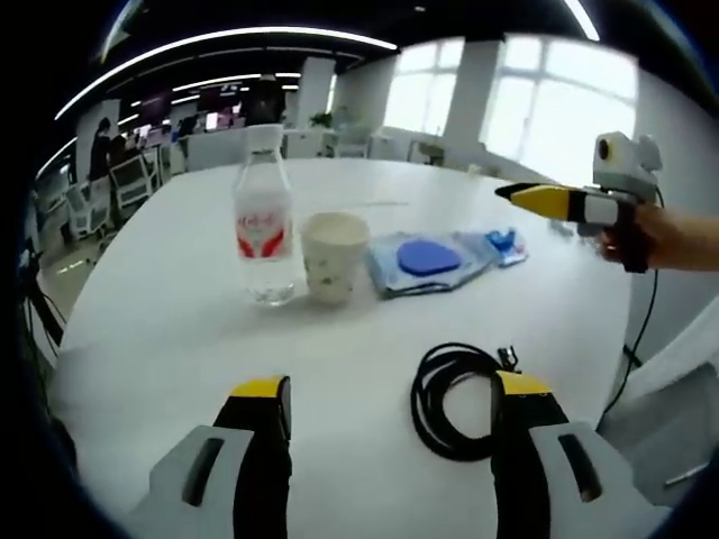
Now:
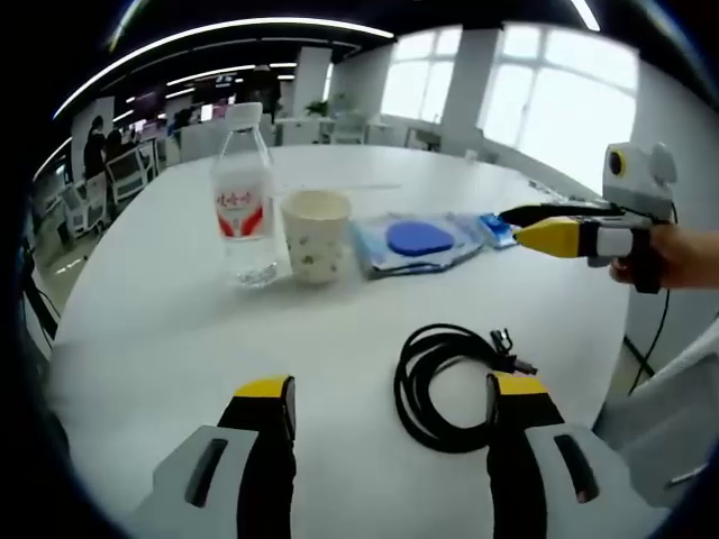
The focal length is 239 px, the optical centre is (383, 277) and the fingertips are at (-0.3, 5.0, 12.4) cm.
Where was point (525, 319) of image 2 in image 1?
[529, 336]
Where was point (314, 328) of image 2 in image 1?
[332, 346]
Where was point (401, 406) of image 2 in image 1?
[418, 418]
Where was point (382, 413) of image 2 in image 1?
[397, 425]
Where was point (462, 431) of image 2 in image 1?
[473, 441]
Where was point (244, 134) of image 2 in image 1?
[263, 156]
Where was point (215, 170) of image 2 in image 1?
[236, 191]
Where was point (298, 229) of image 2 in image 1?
[317, 252]
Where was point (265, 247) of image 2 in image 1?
[284, 268]
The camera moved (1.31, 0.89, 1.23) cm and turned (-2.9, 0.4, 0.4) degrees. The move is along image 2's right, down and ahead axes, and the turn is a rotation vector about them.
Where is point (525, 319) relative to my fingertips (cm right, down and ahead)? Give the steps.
Match in image 1: (529, 336)
Lens distortion: too large to triangulate
Depth ≈ 25.1 cm
Right of the camera ≈ 17.3 cm
Down from the camera ≈ 5.1 cm
From the fingertips = (right, down, depth) − fingertips = (17.3, 5.1, 25.1) − (-0.3, 5.0, 12.4) = (17.6, 0.1, 12.7) cm
If I closed now, would that point be between the fingertips? no
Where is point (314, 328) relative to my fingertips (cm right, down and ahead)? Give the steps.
Match in image 1: (332, 346)
Lens distortion: too large to triangulate
Depth ≈ 20.0 cm
Right of the camera ≈ -6.1 cm
Down from the camera ≈ 4.5 cm
From the fingertips = (right, down, depth) − fingertips = (-6.1, 4.5, 20.0) − (-0.3, 5.0, 12.4) = (-5.8, -0.5, 7.6) cm
If I closed now, would that point be between the fingertips? no
